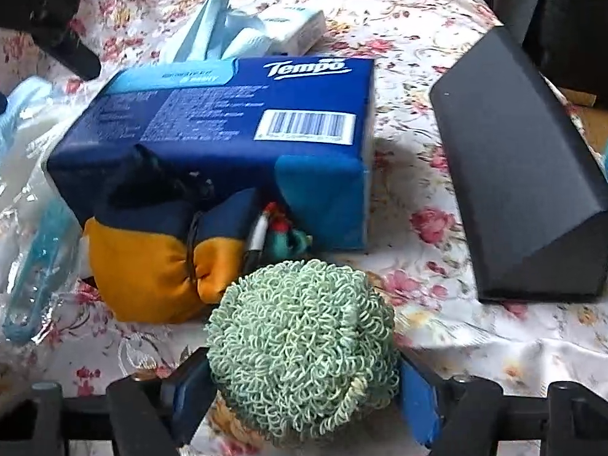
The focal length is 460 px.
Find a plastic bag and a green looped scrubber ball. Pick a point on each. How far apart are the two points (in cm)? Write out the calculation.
Plastic bag: at (13, 209), depth ≈ 21.5 cm
Green looped scrubber ball: at (302, 357), depth ≈ 11.2 cm
Offset in the image plane ≈ 16.8 cm
Depth offset = 21.5 - 11.2 = 10.3 cm
Straight-line distance = √(offset in the image plane² + depth offset²) = √(16.8² + 10.3²) = 19.7 cm
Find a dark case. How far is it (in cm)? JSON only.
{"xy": [523, 172], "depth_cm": 17.6}
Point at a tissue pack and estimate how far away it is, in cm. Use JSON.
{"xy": [234, 123], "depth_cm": 18.3}
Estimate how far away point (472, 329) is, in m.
0.157
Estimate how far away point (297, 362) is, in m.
0.108
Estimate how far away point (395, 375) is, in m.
0.117
